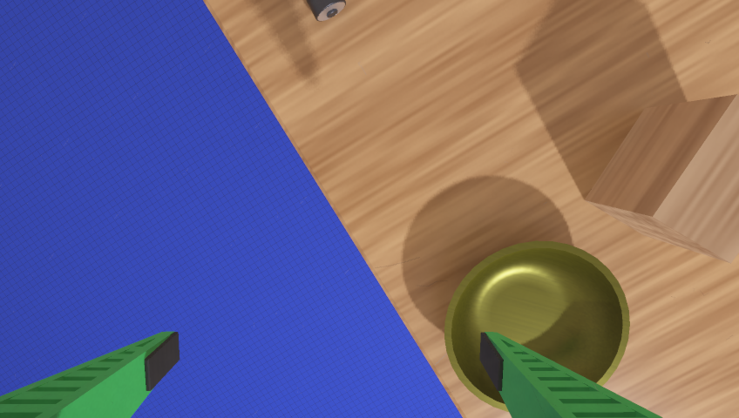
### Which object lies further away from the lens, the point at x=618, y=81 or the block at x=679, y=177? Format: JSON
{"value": "point at x=618, y=81"}

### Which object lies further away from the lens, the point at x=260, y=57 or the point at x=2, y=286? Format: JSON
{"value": "point at x=2, y=286"}

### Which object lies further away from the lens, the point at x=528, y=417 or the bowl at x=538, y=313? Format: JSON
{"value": "bowl at x=538, y=313"}

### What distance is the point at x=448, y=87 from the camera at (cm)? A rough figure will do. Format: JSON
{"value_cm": 18}

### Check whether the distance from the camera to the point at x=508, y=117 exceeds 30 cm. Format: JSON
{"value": false}

